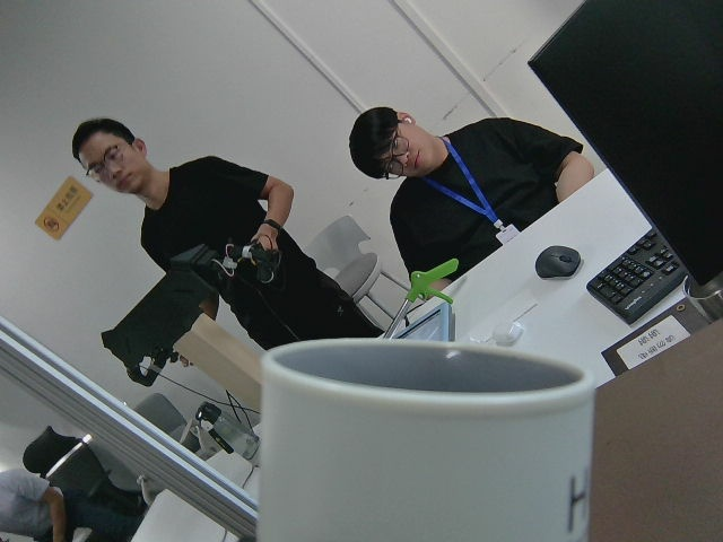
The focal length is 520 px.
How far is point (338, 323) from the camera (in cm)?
183.2
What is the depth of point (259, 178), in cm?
178.8
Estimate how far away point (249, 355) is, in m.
1.541
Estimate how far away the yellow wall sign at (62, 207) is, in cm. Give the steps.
Actual span ≈ 15.7 cm
Opposite edges: (51, 199), (76, 218)
Span in the image = √((76 − 51)² + (218 − 199)²) = 31 px
Distance = focal length × actual span / span in the image = 520 × 15.7 / 31 = 263.4 cm
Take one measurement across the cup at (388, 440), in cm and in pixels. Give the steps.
Actual span ≈ 7.5 cm
Opposite edges: (262, 440), (591, 440)
Span in the image = 591 − 262 = 329 px
